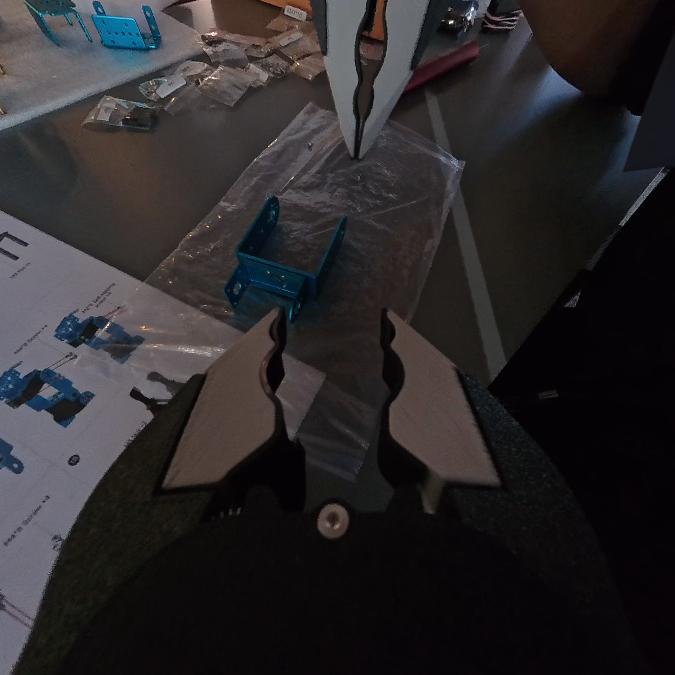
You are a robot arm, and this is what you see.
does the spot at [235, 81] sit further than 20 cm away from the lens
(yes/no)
yes
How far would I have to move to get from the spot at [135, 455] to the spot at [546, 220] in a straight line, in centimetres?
around 31.6 cm
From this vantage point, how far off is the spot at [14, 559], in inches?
around 4.9 in
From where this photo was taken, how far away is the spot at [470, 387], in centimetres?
around 8.7 cm
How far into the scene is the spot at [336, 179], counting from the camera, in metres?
around 0.249 m
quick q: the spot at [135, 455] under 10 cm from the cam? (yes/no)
yes
